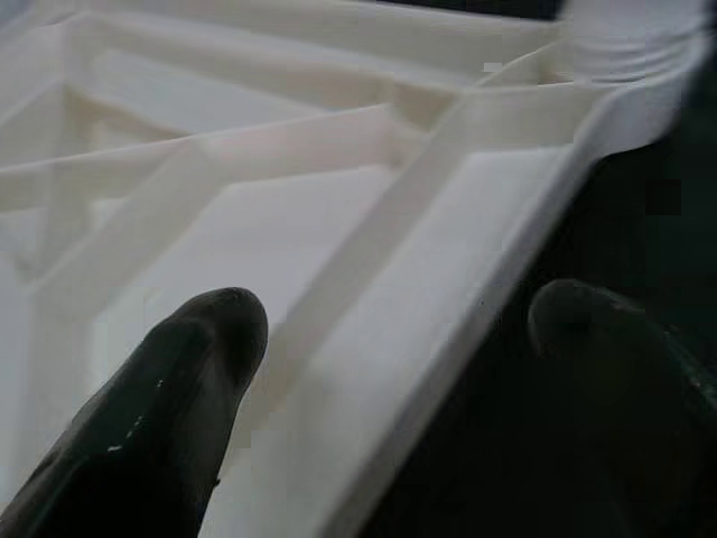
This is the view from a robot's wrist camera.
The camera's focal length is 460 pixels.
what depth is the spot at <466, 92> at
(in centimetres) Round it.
18 cm
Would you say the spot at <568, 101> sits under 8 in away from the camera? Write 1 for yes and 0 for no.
1
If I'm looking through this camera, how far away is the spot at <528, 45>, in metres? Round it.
0.18 m
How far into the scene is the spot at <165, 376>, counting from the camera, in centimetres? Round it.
6 cm
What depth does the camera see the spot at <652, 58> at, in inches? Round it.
6 in
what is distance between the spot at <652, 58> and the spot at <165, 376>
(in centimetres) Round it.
18 cm
